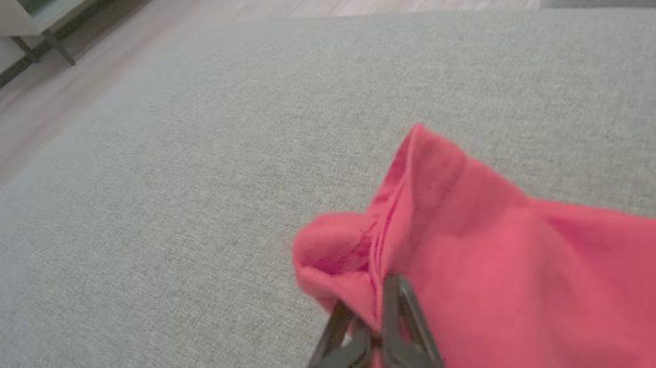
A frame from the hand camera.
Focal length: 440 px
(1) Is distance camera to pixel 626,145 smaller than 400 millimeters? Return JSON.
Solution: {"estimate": true}
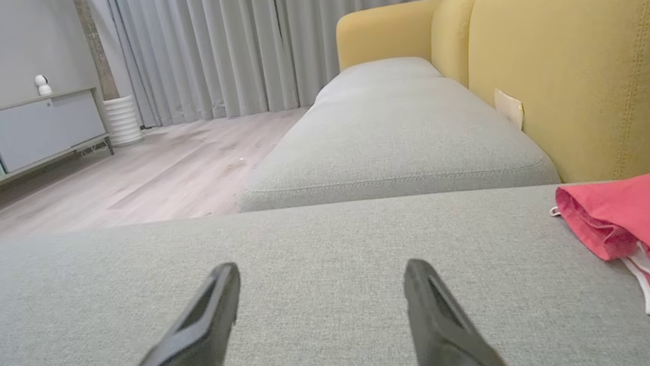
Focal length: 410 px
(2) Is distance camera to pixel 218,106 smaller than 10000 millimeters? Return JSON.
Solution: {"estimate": true}
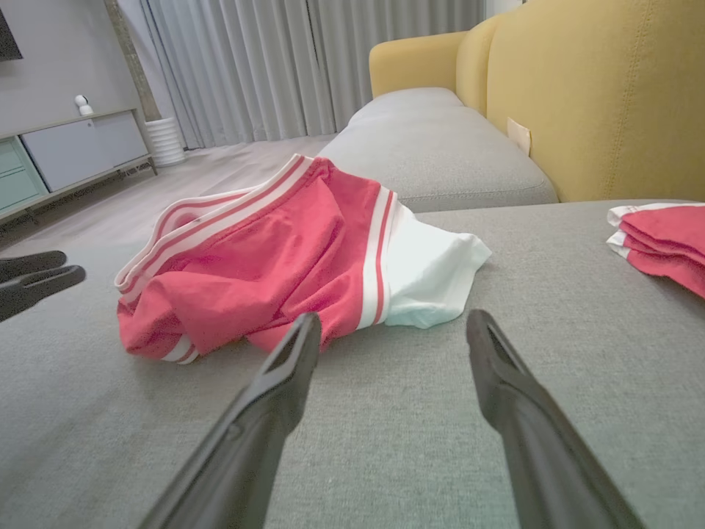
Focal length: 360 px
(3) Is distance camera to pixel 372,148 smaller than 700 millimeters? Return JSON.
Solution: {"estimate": false}
